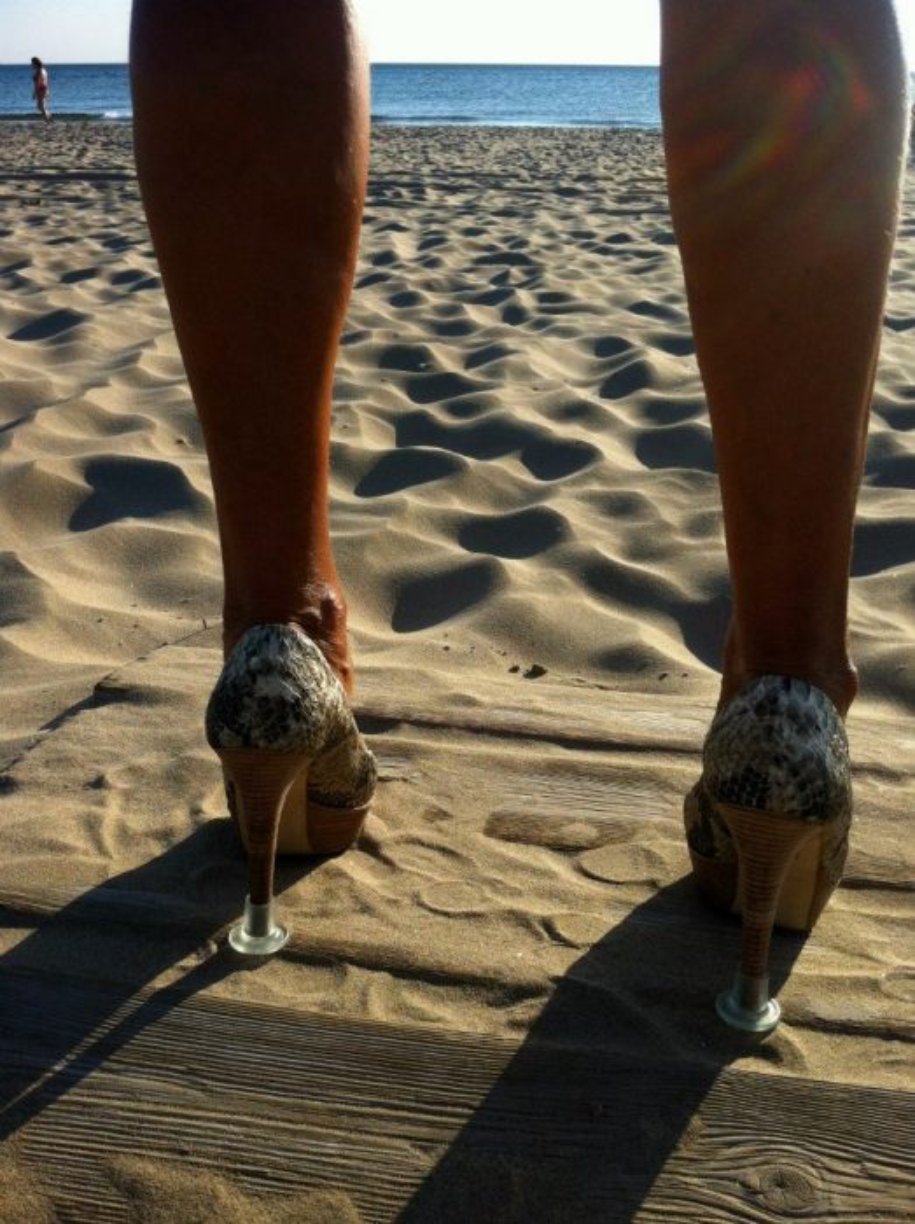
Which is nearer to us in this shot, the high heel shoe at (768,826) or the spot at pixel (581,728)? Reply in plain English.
When the high heel shoe at (768,826) and the spot at pixel (581,728) are compared by distance to the camera, the closer is the high heel shoe at (768,826).
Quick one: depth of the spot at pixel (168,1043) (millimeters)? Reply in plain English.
From the lens, the spot at pixel (168,1043) is about 986 millimeters away.
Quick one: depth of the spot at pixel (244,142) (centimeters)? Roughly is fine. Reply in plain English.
From the lens, the spot at pixel (244,142) is about 105 centimeters away.
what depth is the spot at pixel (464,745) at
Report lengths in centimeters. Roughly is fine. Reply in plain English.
The spot at pixel (464,745) sits 131 centimeters from the camera.
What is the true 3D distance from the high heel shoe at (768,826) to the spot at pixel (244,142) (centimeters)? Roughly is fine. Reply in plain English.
A straight line from the high heel shoe at (768,826) to the spot at pixel (244,142) would be 46 centimeters long.
